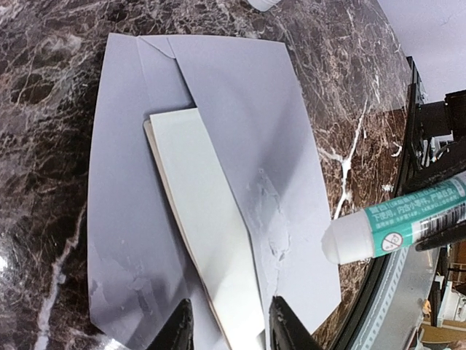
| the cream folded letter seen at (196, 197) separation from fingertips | 5 centimetres |
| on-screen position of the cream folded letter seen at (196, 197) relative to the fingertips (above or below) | above |
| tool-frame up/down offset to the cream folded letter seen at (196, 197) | 3 centimetres up |
